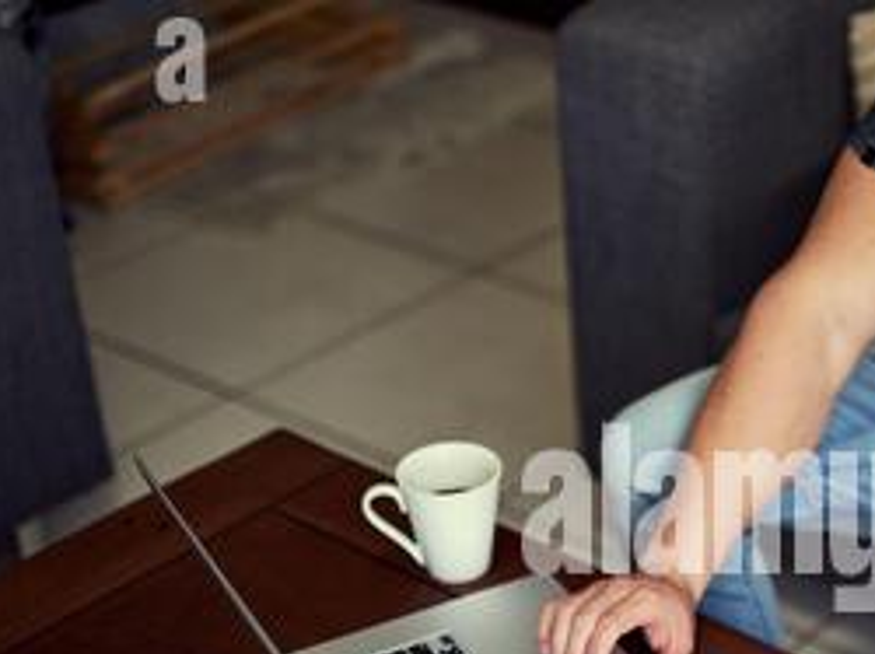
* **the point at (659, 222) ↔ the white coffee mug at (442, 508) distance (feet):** 2.6
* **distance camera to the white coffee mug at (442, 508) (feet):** 7.2
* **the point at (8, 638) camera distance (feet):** 7.2
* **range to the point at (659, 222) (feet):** 9.6
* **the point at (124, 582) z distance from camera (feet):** 7.4
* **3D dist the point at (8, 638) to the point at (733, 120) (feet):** 3.2
